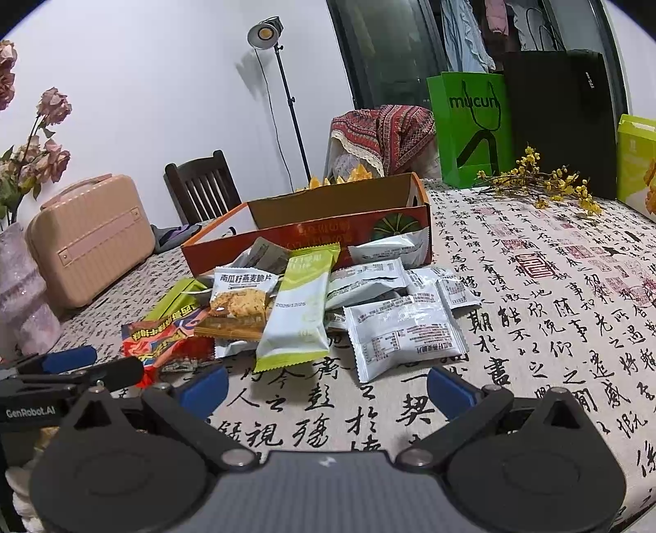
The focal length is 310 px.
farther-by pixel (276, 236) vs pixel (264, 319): 11 centimetres
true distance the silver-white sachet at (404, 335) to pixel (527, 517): 17 centimetres
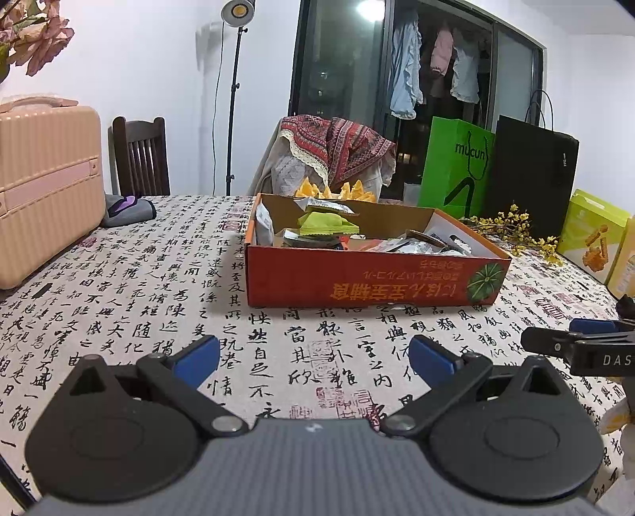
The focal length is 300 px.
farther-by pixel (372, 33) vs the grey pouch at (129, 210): 116 centimetres
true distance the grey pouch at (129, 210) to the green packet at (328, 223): 46 centimetres
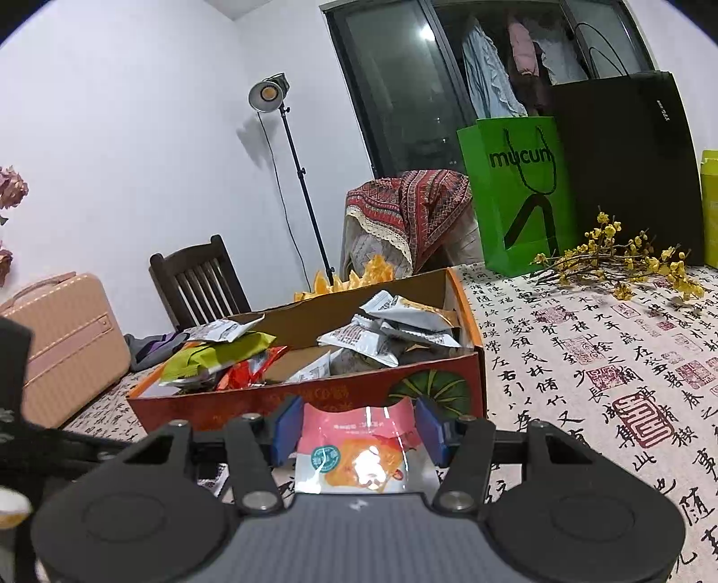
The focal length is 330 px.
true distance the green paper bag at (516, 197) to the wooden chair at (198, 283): 101 centimetres
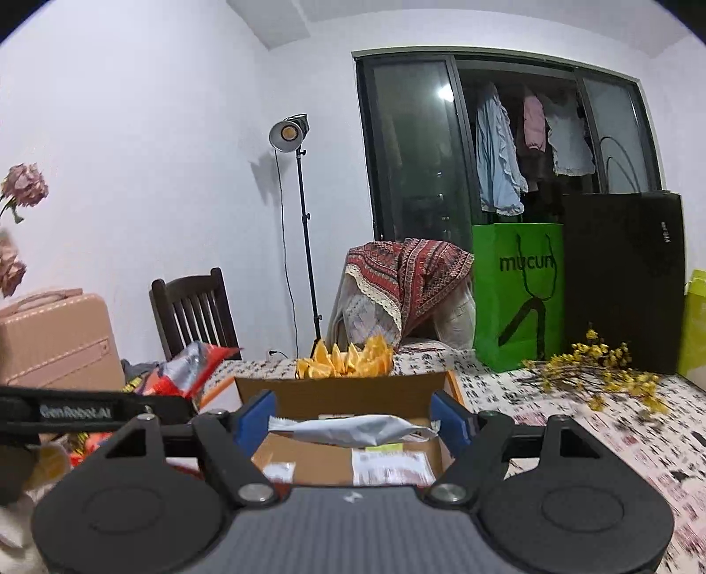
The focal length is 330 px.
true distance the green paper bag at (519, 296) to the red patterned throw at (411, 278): 62 centimetres
